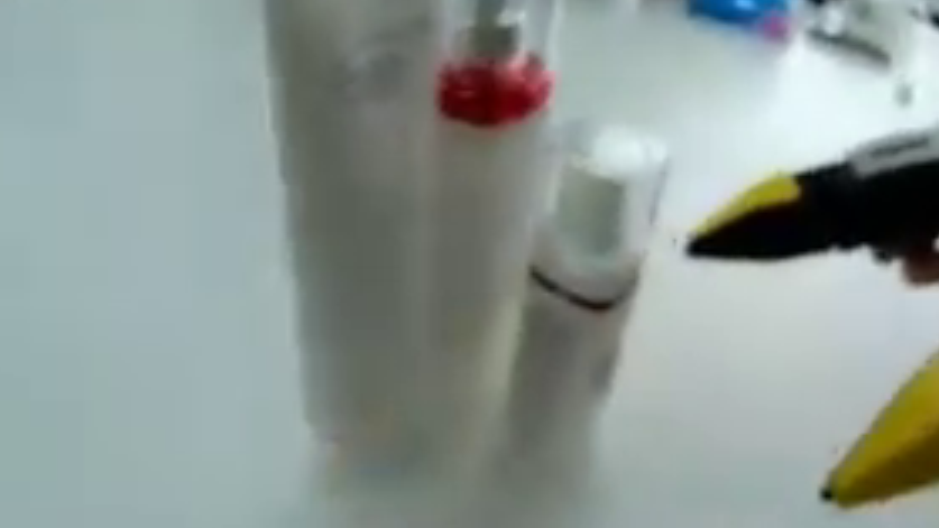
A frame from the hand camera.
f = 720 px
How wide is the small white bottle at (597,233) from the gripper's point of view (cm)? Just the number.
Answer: 3.1
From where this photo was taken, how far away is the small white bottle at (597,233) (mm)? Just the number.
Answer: 186
